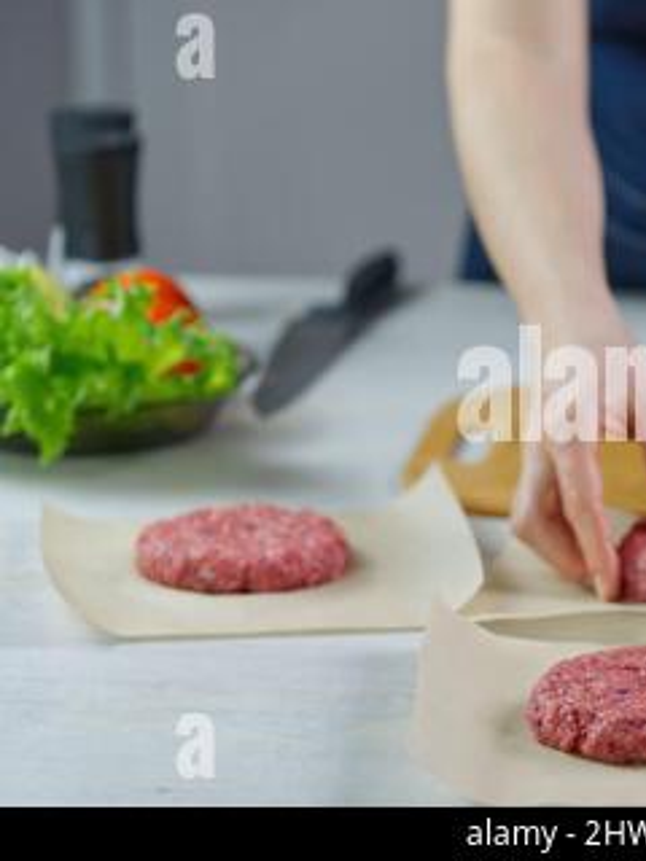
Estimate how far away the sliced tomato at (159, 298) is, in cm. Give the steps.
Edge pixels: (100, 279), (198, 319)
True size ≈ 6.5 cm
Size in pixels = √((198 − 100)² + (319 − 279)²) = 106 px
Focal length ≈ 2670 px
Depth = focal length × true size / size in pixels = 2670 × 6.5 / 106 = 163.7 cm
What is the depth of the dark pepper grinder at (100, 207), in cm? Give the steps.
Edge pixels: (85, 104), (92, 281)
True size ≈ 12.1 cm
Size in pixels = √((92 − 85)² + (281 − 104)²) = 177 px
Depth = focal length × true size / size in pixels = 2670 × 12.1 / 177 = 182.5 cm
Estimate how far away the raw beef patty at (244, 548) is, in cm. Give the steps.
Edge pixels: (134, 548), (352, 549)
True size ≈ 10.8 cm
Size in pixels = √((352 − 134)² + (549 − 548)²) = 218 px
Depth = focal length × true size / size in pixels = 2670 × 10.8 / 218 = 132.3 cm
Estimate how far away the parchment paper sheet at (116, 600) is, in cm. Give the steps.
Edge pixels: (54, 584), (477, 542)
True size ≈ 21.0 cm
Size in pixels = √((477 − 54)² + (584 − 542)²) = 425 px
Depth = focal length × true size / size in pixels = 2670 × 21.0 / 425 = 131.9 cm
